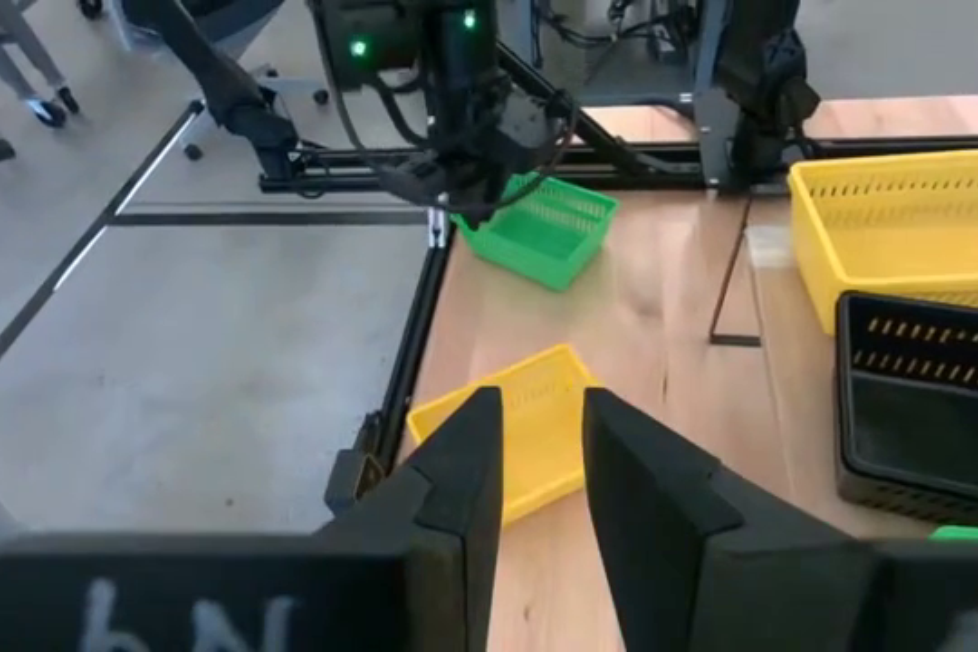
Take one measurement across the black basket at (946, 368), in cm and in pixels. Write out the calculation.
Physical size ≈ 11.2 cm
Opposite edges: (946, 522), (951, 306)
Size in the image = √((951 - 946)² + (522 - 306)²) = 216 px
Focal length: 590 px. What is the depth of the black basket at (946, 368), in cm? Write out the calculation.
Distance = focal length × physical size / size in the image = 590 × 11.2 / 216 = 30.6 cm
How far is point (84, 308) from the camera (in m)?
2.039
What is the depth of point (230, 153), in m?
2.632
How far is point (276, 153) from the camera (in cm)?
78.0
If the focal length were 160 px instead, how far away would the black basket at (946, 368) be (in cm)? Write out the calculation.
Distance = focal length × physical size / size in the image = 160 × 11.2 / 216 = 8.3 cm
